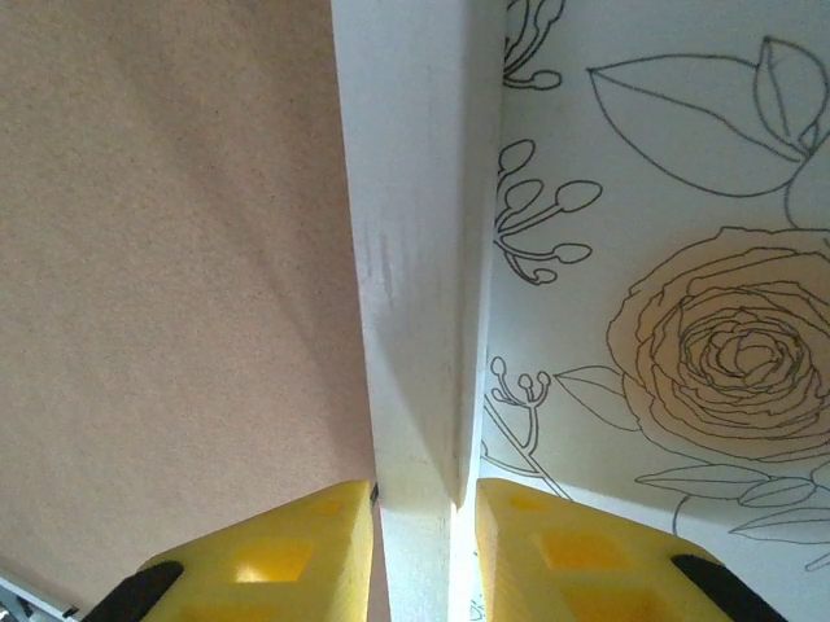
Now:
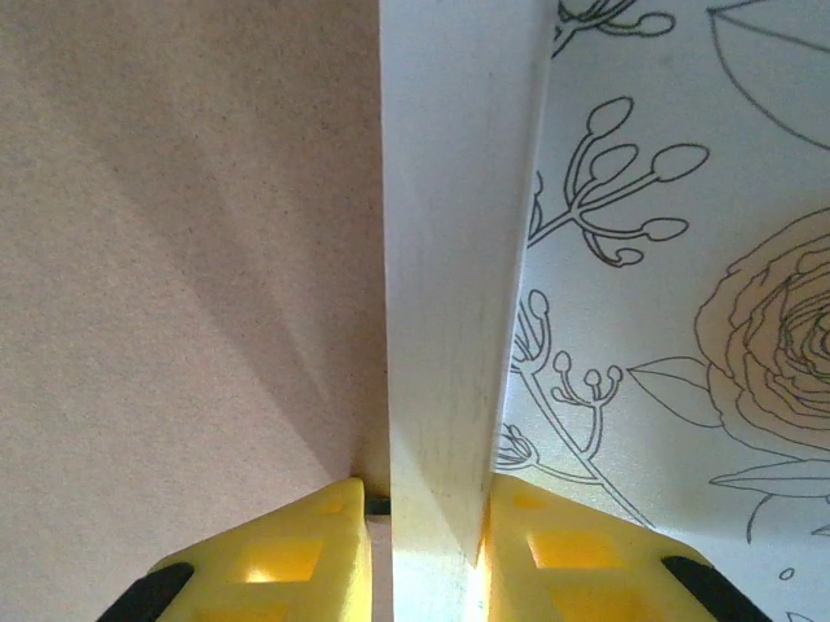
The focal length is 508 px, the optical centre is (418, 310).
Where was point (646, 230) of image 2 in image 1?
[557, 253]
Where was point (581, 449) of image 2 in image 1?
[522, 444]
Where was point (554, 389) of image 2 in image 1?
[494, 390]
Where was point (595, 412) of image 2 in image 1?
[531, 412]
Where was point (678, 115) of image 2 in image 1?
[573, 156]
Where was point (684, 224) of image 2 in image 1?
[588, 250]
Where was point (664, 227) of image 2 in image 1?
[572, 251]
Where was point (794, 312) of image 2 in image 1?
[690, 330]
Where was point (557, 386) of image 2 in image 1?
[496, 387]
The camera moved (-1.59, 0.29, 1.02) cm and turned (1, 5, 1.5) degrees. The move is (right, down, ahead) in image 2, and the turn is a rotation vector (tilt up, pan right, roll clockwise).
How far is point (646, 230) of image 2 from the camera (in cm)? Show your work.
In image 1: (557, 253)
Lens distortion: small
Without the rotation = (557, 253) rotated by (-1, -5, -1.5) degrees = (509, 260)
Disparity in x = 509 - 646 = -137 px
Pixels from centre = 509 - 418 = 91 px
Depth = (focal length × move right - pixels from centre × move ahead) / disparity = (508 × (-1.59) - 91 × 1.02) / (-137) = (-807.72 - 92.82) / (-137) = -900.54 / (-137) = 6.6 cm
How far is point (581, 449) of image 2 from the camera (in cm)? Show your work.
In image 1: (522, 444)
Lens distortion: small
Without the rotation = (522, 444) rotated by (-1, -5, -1.5) degrees = (480, 449)
Disparity in x = 480 - 581 = -101 px
Pixels from centre = 480 - 418 = 62 px
Depth = (focal length × move right - pixels from centre × move ahead) / disparity = (508 × (-1.59) - 62 × 1.02) / (-101) = (-807.72 - 63.24) / (-101) = -870.96 / (-101) = 8.6 cm
